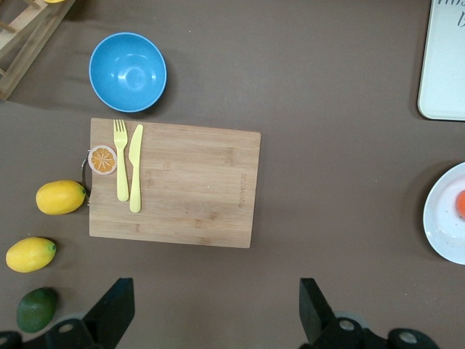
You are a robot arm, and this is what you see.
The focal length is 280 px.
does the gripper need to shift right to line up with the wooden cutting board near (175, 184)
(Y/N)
N
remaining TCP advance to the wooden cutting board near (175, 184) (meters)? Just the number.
0.397
